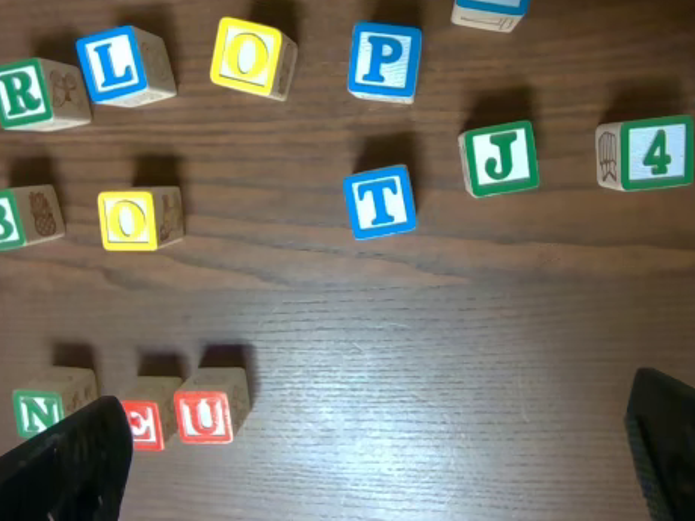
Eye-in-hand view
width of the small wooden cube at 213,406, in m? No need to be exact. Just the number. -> 0.04
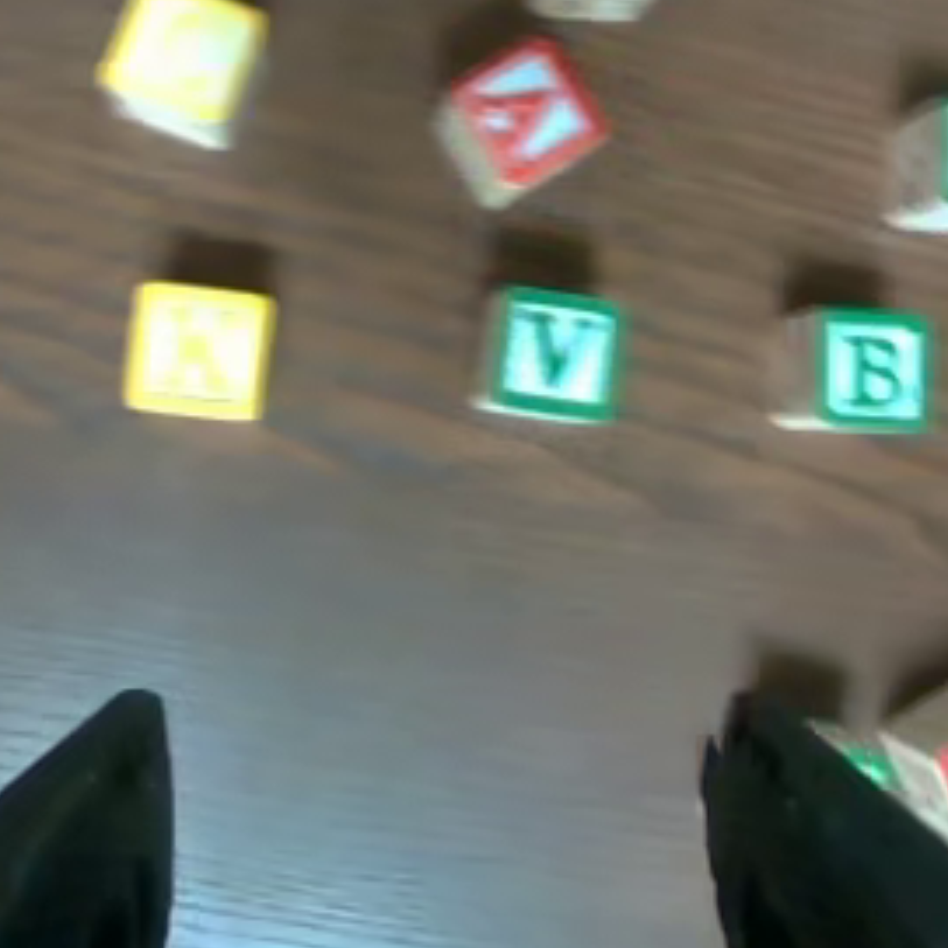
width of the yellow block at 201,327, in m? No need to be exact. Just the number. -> 0.03
